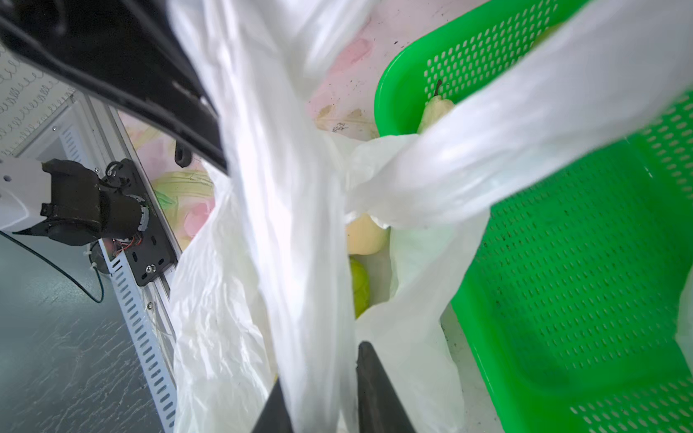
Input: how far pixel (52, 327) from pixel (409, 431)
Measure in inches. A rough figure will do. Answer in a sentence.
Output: Between pixel (52, 327) and pixel (409, 431), the distance is 25 in.
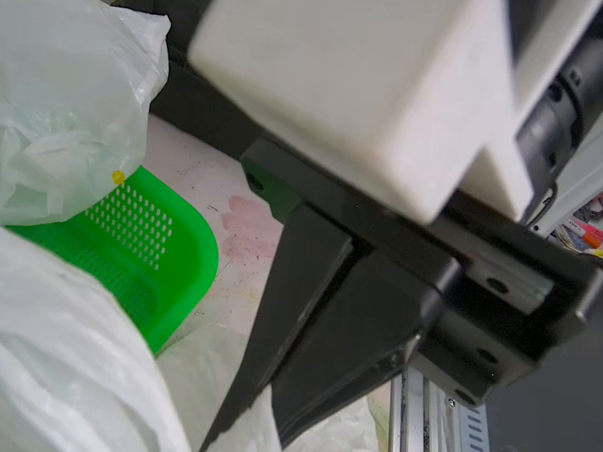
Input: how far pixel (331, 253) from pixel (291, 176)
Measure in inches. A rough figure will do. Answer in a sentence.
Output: Between pixel (331, 253) and pixel (291, 176), the distance is 1 in.
